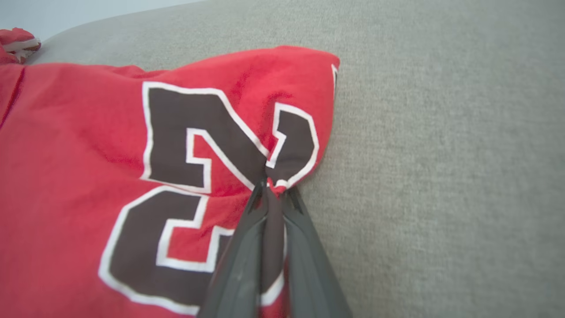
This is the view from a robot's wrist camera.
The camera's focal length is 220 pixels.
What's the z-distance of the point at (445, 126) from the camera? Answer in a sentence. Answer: Judging by eye, the point at (445, 126) is 10 cm from the camera.
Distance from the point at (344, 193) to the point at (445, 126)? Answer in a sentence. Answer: The actual distance between the point at (445, 126) and the point at (344, 193) is close to 6 cm.
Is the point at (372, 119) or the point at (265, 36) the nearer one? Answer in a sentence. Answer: When the point at (372, 119) and the point at (265, 36) are compared by distance to the camera, the closer is the point at (372, 119).
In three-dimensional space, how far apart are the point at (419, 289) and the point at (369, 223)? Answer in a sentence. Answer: Measured in 3D, the distance from the point at (419, 289) to the point at (369, 223) is 3 cm.
